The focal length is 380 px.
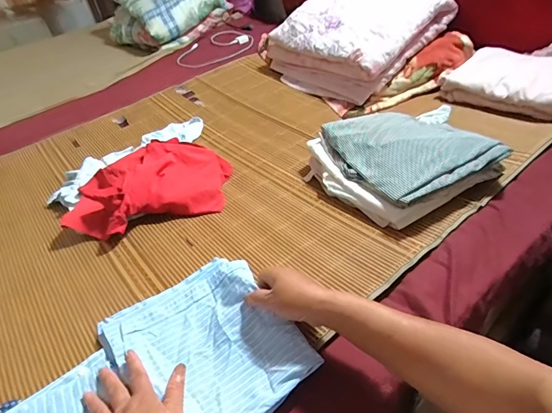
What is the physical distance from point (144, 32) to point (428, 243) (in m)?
1.372

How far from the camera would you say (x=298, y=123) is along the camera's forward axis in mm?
968

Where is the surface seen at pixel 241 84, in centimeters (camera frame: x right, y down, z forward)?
(-11.1, -38.8, 120.2)

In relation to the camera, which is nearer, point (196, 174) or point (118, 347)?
point (118, 347)

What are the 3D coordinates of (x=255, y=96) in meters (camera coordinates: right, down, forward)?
(-0.061, -0.329, 1.126)

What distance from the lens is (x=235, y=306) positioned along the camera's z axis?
1.745ft

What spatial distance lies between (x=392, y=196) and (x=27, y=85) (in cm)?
143.9

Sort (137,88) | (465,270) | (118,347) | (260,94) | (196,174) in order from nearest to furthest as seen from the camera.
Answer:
(118,347)
(465,270)
(196,174)
(260,94)
(137,88)

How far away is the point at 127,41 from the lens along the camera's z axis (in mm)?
1577

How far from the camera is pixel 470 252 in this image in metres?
0.596

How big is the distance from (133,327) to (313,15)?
0.990m

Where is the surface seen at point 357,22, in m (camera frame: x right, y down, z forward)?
(0.217, -0.490, 1.006)

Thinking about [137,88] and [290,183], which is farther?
[137,88]

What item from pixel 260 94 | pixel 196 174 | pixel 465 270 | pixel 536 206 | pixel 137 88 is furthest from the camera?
pixel 137 88

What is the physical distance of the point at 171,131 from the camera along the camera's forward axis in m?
1.012

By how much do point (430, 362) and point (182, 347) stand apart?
12.43 inches

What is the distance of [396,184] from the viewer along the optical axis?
666 mm

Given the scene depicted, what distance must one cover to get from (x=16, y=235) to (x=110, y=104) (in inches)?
23.57

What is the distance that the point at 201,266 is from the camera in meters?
0.628

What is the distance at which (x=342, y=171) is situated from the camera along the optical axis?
0.727 meters

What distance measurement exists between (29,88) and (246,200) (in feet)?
3.738

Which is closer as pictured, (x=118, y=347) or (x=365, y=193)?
(x=118, y=347)

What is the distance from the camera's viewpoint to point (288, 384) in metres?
0.440
